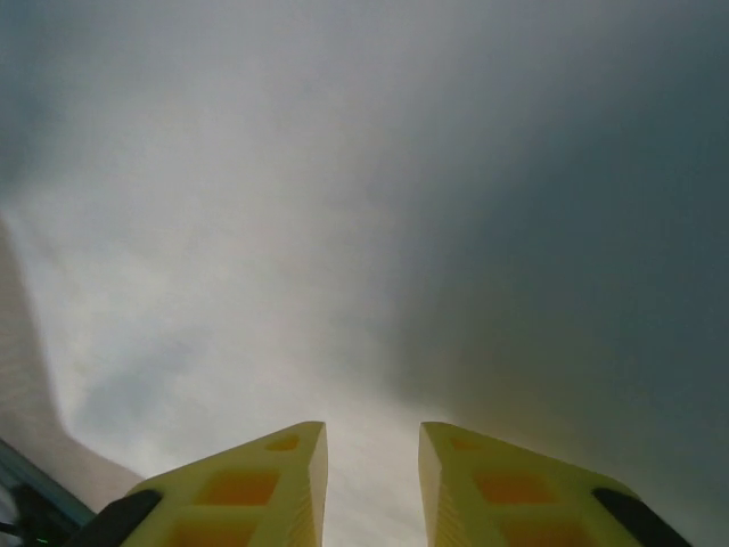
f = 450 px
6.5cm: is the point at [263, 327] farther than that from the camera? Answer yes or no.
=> Yes
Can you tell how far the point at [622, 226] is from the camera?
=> The point at [622, 226] has a depth from the camera of 8.3cm.
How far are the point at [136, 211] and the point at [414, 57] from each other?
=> The distance of the point at [136, 211] from the point at [414, 57] is about 12.4cm.
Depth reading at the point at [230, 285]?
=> From the viewpoint of this photo, the point at [230, 285] is 14.7cm away.
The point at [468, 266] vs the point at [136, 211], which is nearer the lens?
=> Between the point at [468, 266] and the point at [136, 211], the one that comes first in depth is the point at [468, 266].
